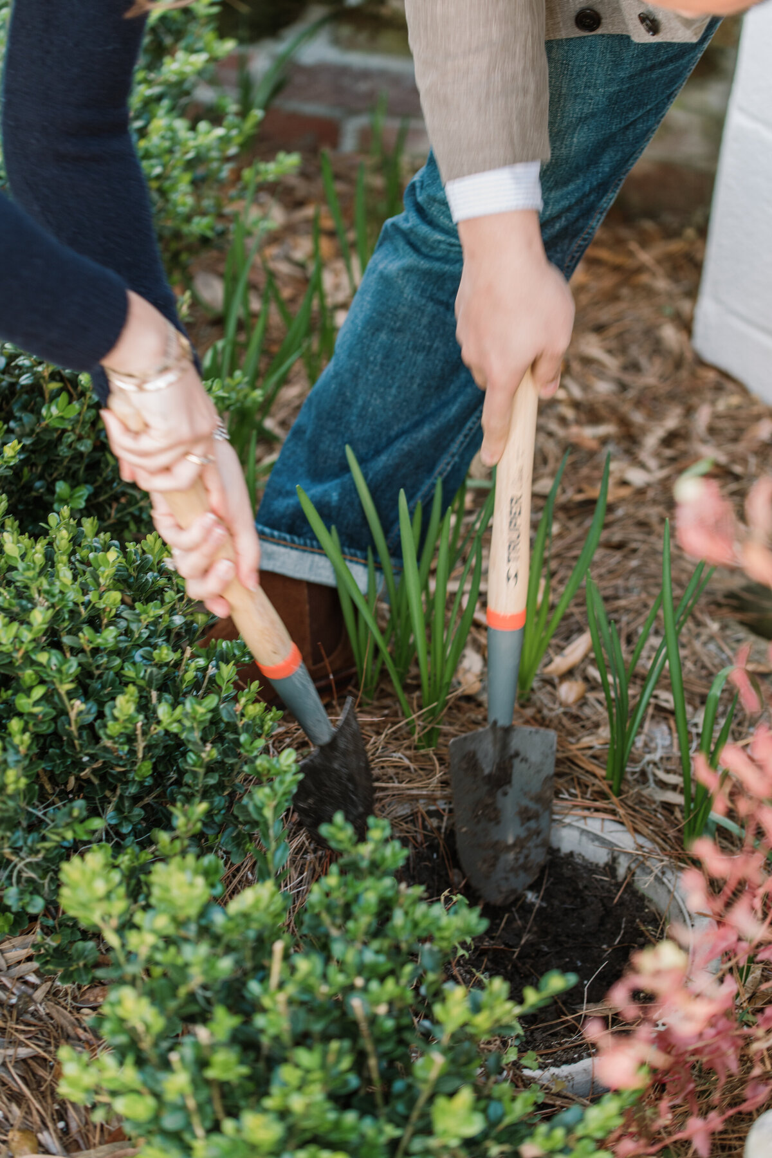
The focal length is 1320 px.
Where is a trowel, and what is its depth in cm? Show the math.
Pixel: (501, 747)
Edges: (496, 900), (529, 372)
Size in the image = sqrt((529 - 496)**2 + (900 - 372)**2) = 529 px
Physical size ~ 39.7 cm
Depth = focal length * physical size / size in the image = 1320 * 39.7 / 529 = 99.1 cm
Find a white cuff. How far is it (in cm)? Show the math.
Pixel: (495, 191)
Edges: (448, 202), (541, 182)
Size in the image = sqrt((541 - 448)**2 + (202 - 182)**2) = 95 px
Physical size ~ 5.9 cm
Depth = focal length * physical size / size in the image = 1320 * 5.9 / 95 = 82.0 cm
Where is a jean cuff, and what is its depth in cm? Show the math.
Pixel: (307, 561)
Edges: (260, 545), (380, 583)
Size in the image = sqrt((380 - 260)**2 + (583 - 545)**2) = 126 px
Physical size ~ 10.7 cm
Depth = focal length * physical size / size in the image = 1320 * 10.7 / 126 = 112.1 cm
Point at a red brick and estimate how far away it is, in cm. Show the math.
Pixel: (352, 89)
Edges: (287, 83), (418, 96)
Size in the image = sqrt((418 - 287)**2 + (96 - 83)**2) = 132 px
Physical size ~ 18.2 cm
Depth = focal length * physical size / size in the image = 1320 * 18.2 / 132 = 182.0 cm
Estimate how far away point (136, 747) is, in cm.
81.6
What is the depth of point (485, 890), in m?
1.00
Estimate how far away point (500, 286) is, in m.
0.82
